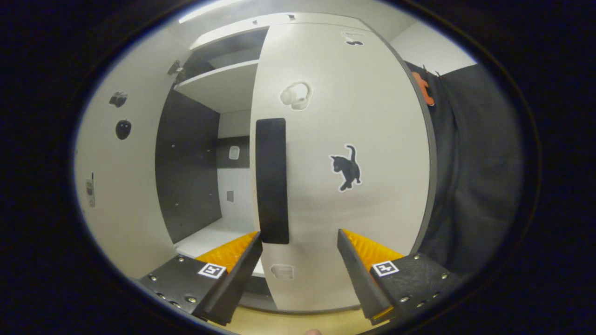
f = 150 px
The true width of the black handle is 2.8cm.
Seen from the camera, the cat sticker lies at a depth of 16.4cm.
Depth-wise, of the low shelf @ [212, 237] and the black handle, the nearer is the black handle.
